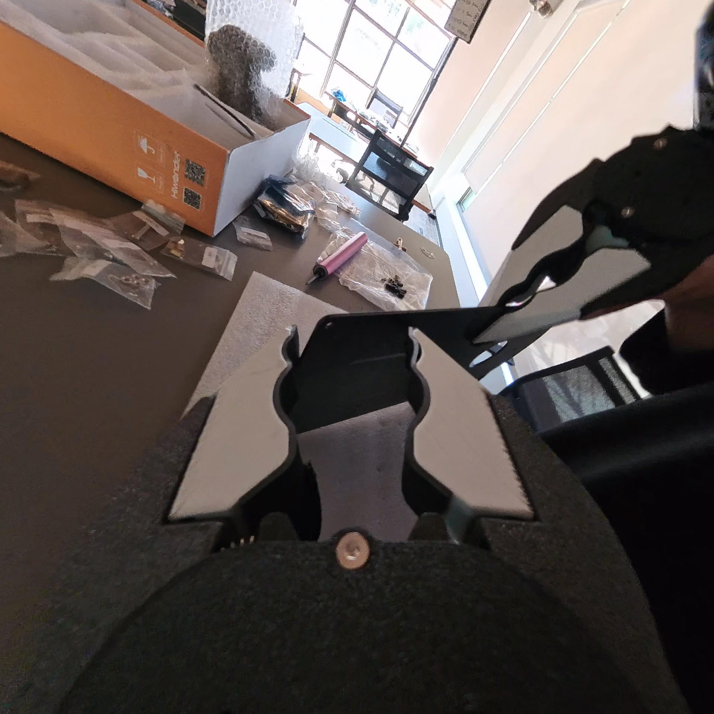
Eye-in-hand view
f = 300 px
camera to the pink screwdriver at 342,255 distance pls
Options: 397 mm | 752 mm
397 mm
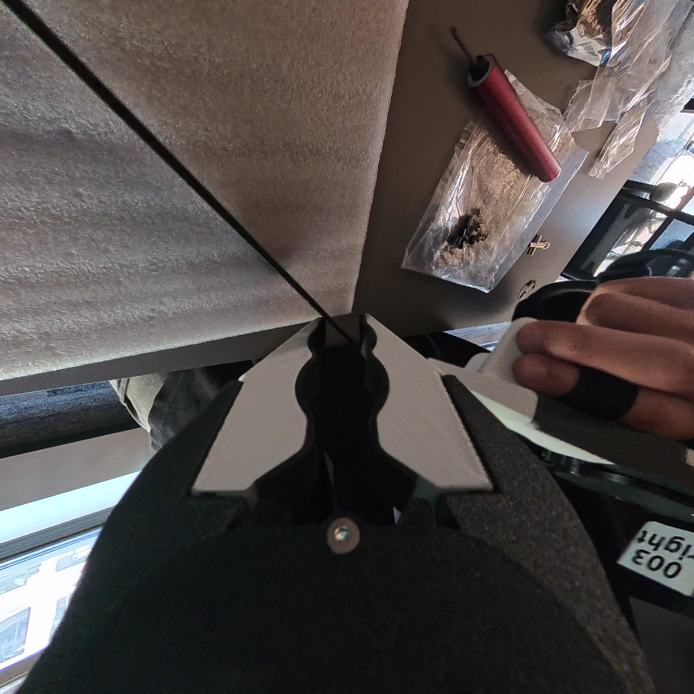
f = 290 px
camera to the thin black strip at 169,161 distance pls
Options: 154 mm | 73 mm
154 mm
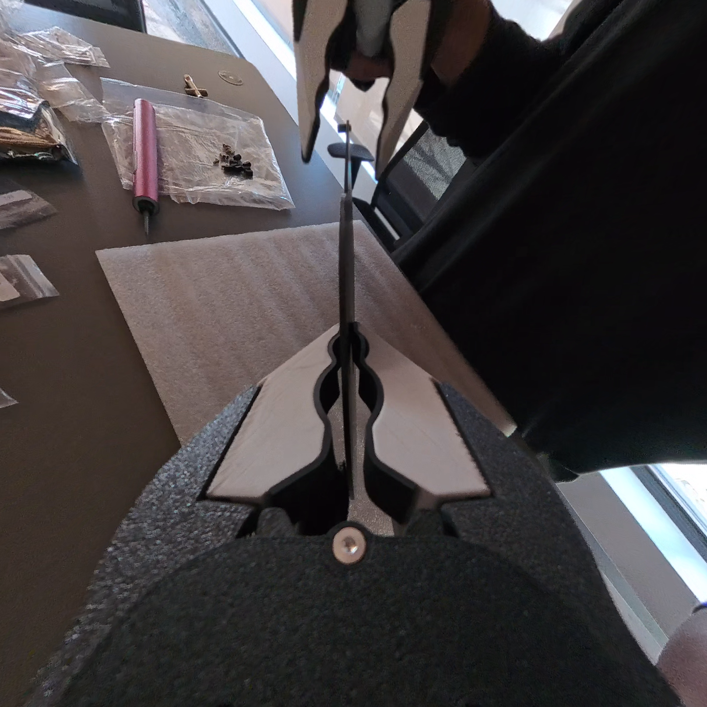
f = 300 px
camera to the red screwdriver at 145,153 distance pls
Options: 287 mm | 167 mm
287 mm
